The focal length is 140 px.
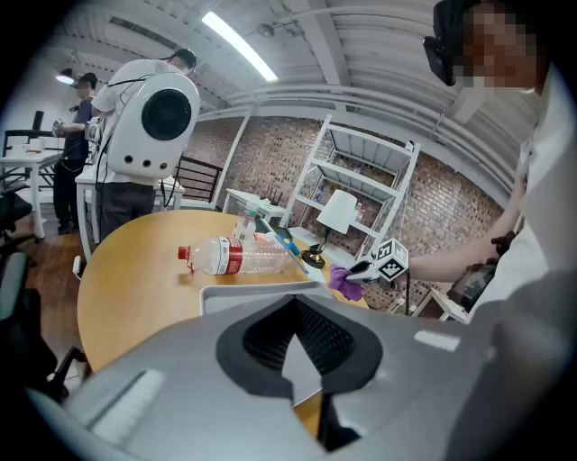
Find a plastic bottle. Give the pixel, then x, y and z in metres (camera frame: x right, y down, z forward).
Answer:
(236, 257), at (-0.140, 0.075, 0.340)

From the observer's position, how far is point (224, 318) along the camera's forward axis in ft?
0.221

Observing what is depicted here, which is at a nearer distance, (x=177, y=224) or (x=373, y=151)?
(x=177, y=224)

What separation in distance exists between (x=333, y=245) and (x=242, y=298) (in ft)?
5.539

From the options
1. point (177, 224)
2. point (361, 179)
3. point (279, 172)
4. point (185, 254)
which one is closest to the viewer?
point (185, 254)

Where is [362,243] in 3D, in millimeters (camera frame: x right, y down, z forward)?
(969, 201, 1673)

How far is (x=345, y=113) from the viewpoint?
1.670m

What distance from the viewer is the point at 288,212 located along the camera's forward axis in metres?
1.484

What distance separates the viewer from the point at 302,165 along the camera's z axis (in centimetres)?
205.7

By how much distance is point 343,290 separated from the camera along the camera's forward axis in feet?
1.351

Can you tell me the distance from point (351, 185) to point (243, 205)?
141.4 cm

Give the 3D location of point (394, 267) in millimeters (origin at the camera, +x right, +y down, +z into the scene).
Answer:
(265, 100, 288)

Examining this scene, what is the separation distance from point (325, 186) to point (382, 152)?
0.875m

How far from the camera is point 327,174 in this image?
1671mm

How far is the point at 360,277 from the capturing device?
37.2 centimetres

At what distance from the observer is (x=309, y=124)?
1961mm

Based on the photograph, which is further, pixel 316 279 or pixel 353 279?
pixel 316 279

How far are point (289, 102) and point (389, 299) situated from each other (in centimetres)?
366.9
